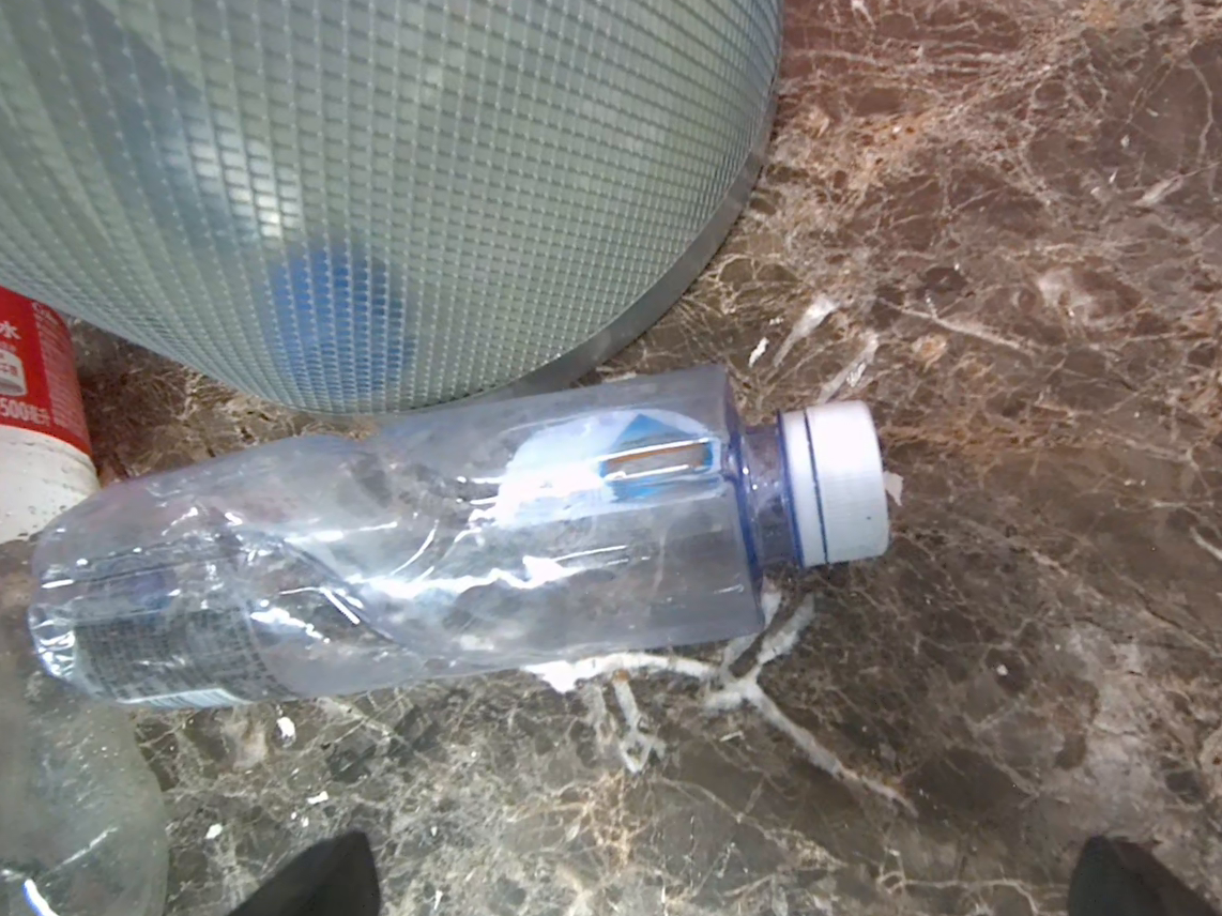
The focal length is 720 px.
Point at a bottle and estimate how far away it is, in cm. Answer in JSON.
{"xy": [571, 521], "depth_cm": 13.7}
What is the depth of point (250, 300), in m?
0.135
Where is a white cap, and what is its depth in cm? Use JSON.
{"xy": [828, 437], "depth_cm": 14.3}
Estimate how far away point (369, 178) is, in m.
0.116
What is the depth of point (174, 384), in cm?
22.3
